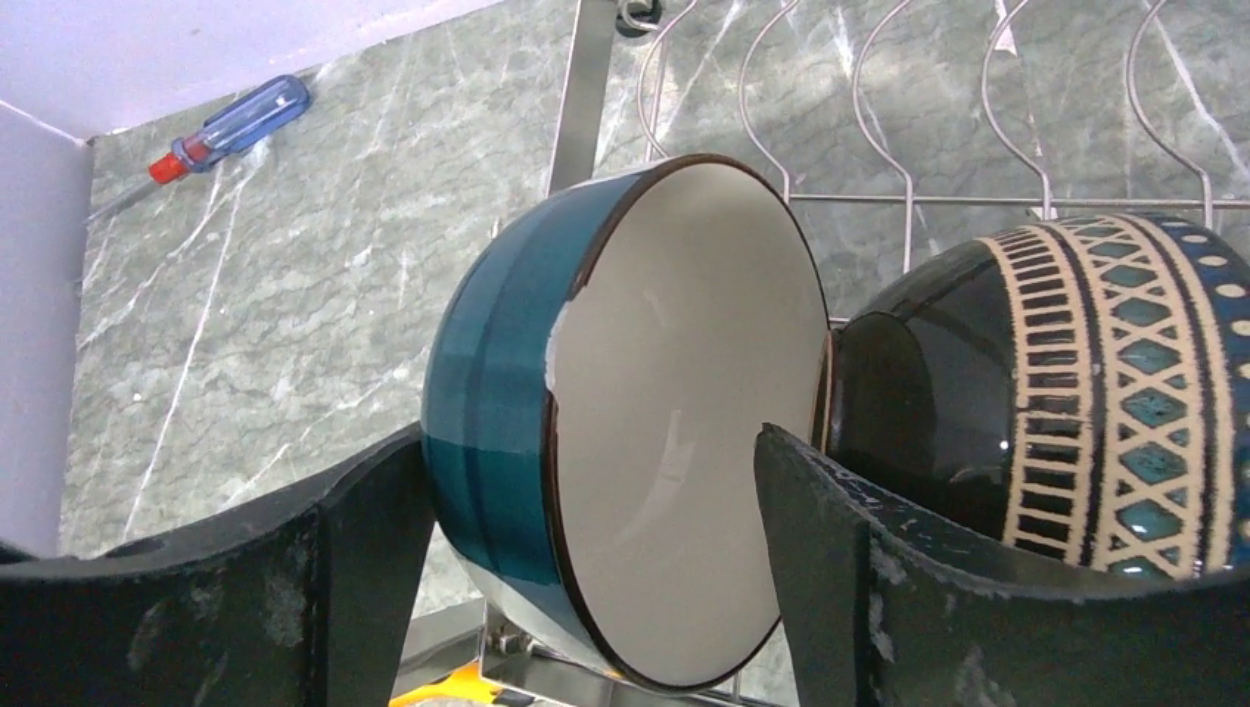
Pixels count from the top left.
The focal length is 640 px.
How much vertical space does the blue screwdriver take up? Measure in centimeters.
About 1.7 cm

